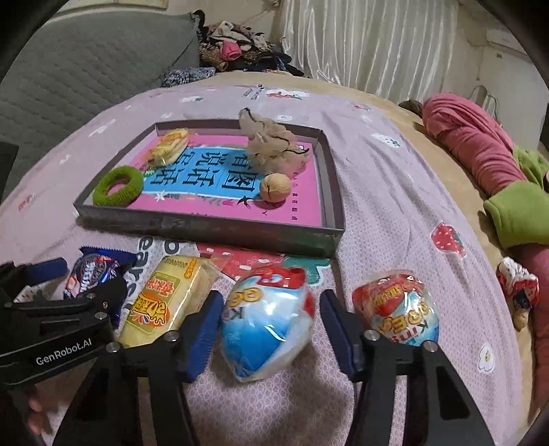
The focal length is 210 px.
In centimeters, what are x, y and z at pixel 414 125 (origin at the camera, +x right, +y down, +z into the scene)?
(62.6, -50.7, 67.0)

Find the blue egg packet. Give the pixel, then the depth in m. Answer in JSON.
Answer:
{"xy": [266, 326], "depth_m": 0.086}

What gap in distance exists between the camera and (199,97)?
485 mm

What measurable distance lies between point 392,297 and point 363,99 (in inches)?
43.50

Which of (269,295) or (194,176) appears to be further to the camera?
(194,176)

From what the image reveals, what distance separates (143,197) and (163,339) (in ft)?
0.670

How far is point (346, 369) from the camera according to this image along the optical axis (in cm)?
6.6

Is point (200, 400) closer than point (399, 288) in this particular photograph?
Yes

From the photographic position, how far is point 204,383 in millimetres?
101

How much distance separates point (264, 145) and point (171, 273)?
6.79 inches

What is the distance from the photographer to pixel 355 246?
0.189 meters

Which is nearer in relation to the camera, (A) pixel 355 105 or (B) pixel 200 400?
(B) pixel 200 400

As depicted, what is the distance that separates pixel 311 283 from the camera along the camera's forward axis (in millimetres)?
166

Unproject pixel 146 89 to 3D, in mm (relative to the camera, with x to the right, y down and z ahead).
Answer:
(-634, -755, 713)

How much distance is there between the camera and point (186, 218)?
16.7cm

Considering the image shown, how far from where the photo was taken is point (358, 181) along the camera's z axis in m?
0.264

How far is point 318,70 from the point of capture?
5.501ft

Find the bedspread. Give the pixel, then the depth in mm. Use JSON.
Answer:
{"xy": [395, 213], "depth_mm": 228}

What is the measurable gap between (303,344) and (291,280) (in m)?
0.033
